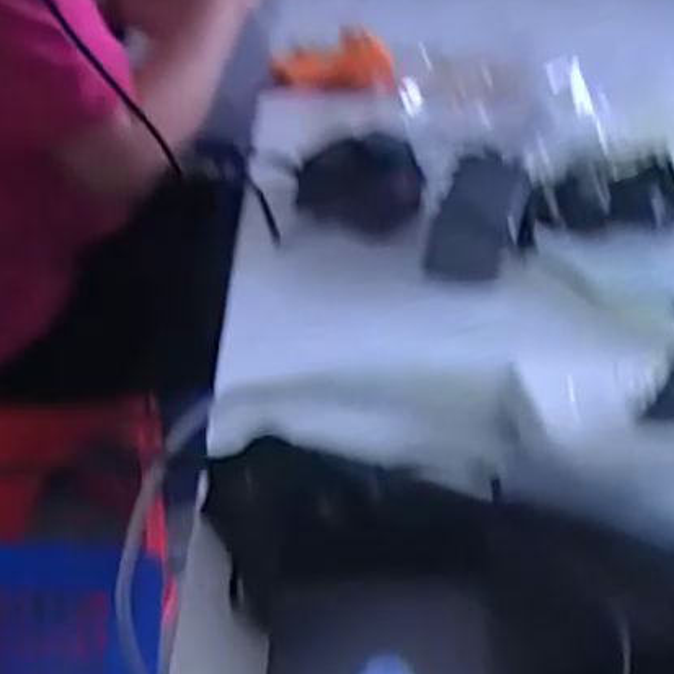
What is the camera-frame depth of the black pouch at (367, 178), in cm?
77.5
